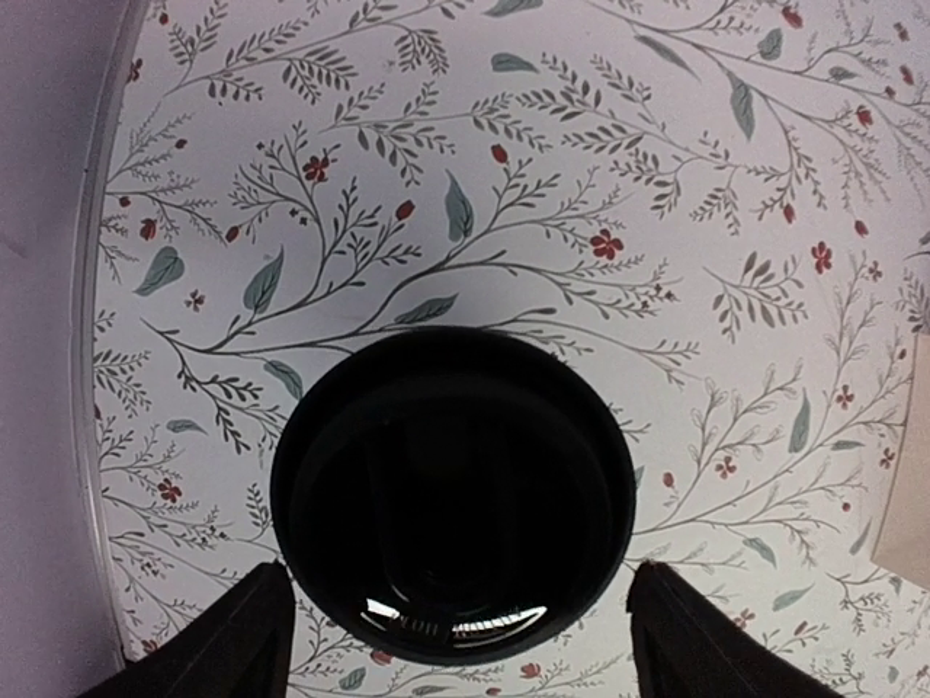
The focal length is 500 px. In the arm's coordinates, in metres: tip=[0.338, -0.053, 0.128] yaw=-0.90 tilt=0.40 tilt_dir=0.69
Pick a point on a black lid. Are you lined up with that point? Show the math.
Black lid: at (454, 487)
Going straight down, the gripper lands at: (462, 575)
Offset right in the picture: about -0.002 m
Offset up in the picture: about 0.021 m
Picture right, in the arm's axes = (cos(yaw), sin(yaw)) = (cos(-0.90), sin(-0.90)) = (0.622, -0.783)
Picture up, in the arm's axes = (-sin(yaw), cos(yaw)) = (0.783, 0.622)
Move = offset right * picture right + offset up * picture up = -0.002 * (0.622, -0.783) + 0.021 * (0.783, 0.622) = (0.015, 0.015) m
Goal = tip + move = (0.338, -0.053) + (0.015, 0.015) = (0.353, -0.038) m
Distance to move = sqrt(0.015^2 + 0.015^2) = 0.021 m
Lined up (within 0.02 m)? 0.021 >= 0.02, so no
